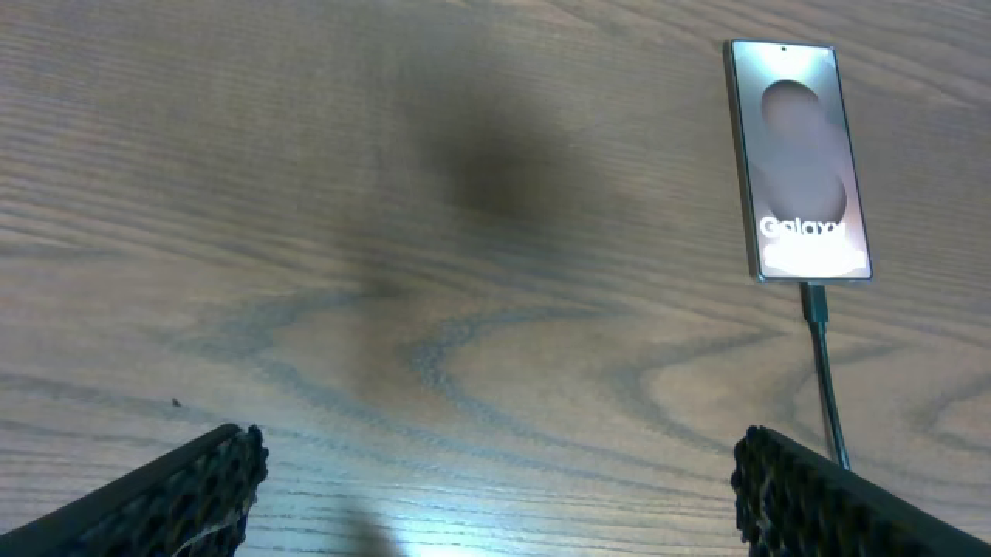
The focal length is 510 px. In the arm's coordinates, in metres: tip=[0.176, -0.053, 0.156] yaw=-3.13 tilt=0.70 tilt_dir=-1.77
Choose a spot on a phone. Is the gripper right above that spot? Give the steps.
Phone: at (799, 192)
Where the gripper would land: (439, 418)
Error right in the image ~ 0.215 m
Error up in the image ~ 0.136 m
Image right, in the arm's axes = (cos(yaw), sin(yaw)) = (cos(-3.13), sin(-3.13)) = (-1.000, -0.012)
Image up, in the arm's axes = (-sin(yaw), cos(yaw)) = (0.012, -1.000)
Move = error right * image right + error up * image up = 0.215 * (-1.000, -0.012) + 0.136 * (0.012, -1.000) = (-0.213, -0.139) m
Goal = tip + move = (0.176, -0.053) + (-0.213, -0.139) = (-0.037, -0.192) m
Length of the move = sqrt((-0.213)**2 + (-0.139)**2) = 0.254 m
Lined up (within 0.02 m)? 0.254 >= 0.02, so no
